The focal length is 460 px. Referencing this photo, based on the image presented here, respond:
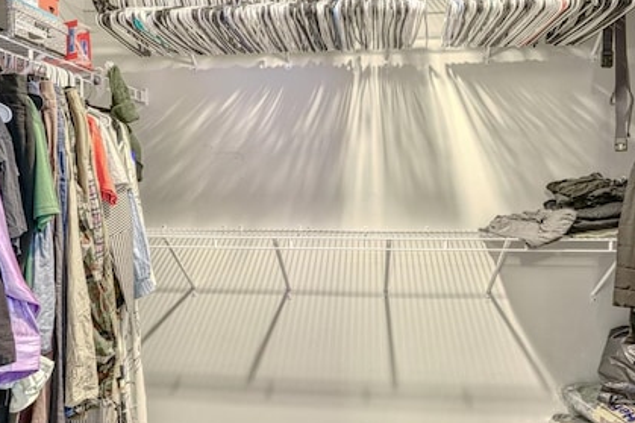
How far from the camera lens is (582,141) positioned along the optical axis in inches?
74.5

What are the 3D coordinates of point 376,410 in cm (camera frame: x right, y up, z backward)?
(27, -87, -210)

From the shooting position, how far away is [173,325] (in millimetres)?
2224

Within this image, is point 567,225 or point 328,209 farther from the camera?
point 328,209

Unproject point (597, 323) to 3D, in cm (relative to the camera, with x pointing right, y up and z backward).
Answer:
(120, -48, -195)

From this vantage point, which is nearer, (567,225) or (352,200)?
(567,225)

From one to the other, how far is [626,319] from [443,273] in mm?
793

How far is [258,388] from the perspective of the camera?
85.8 inches

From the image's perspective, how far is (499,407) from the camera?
2.03m

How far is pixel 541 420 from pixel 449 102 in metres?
1.43

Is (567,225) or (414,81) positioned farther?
(414,81)

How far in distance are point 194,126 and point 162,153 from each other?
0.19 m

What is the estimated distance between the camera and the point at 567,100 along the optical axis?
6.20ft

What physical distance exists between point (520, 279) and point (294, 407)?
3.78 ft

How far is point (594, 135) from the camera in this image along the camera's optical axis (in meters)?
1.88

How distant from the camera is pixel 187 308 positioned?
7.27ft

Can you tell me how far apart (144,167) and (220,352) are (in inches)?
36.1

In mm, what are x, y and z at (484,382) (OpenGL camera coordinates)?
(733, -745, -2038)

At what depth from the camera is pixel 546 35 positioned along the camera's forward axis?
5.72 feet

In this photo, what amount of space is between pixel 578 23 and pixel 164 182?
1822mm

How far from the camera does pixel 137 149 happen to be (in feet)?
5.95
